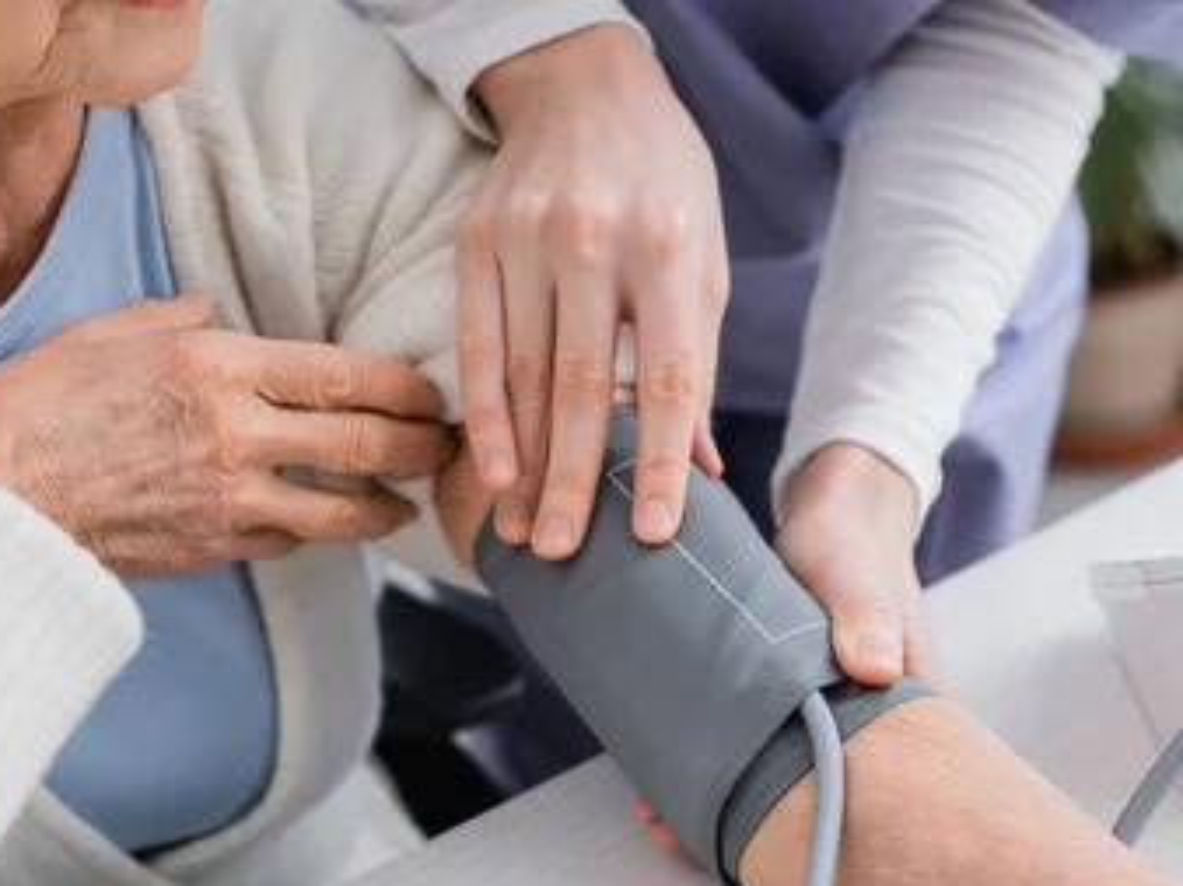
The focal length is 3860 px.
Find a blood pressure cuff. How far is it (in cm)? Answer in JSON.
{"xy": [684, 656], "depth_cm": 118.7}
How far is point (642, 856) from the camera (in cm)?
121.8
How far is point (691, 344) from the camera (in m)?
1.237
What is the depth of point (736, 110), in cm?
147.9
